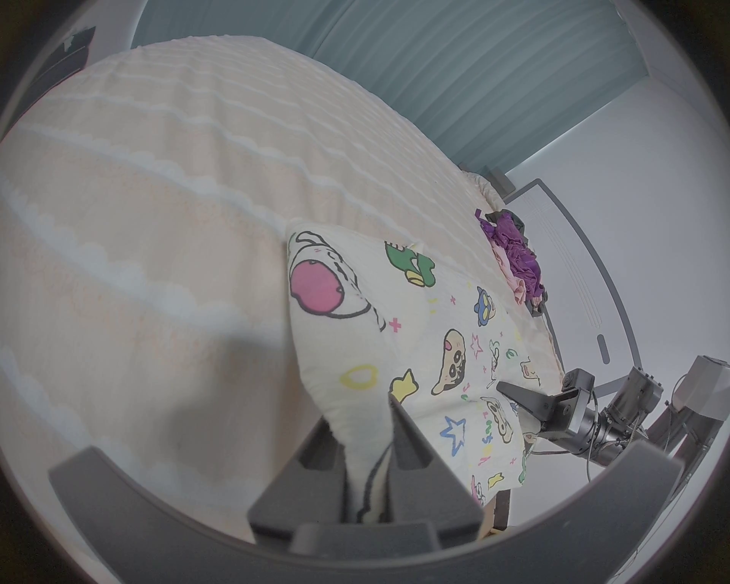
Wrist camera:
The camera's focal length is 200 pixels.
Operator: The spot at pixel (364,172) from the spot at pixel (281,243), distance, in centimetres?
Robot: 17.6 centimetres
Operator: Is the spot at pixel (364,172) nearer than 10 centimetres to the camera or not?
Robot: no
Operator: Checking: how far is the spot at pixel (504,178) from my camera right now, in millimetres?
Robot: 1324 millimetres
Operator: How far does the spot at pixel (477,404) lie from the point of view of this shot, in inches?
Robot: 6.2 inches
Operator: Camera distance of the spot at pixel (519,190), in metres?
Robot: 1.196 metres
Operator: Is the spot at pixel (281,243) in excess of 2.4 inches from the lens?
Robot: yes
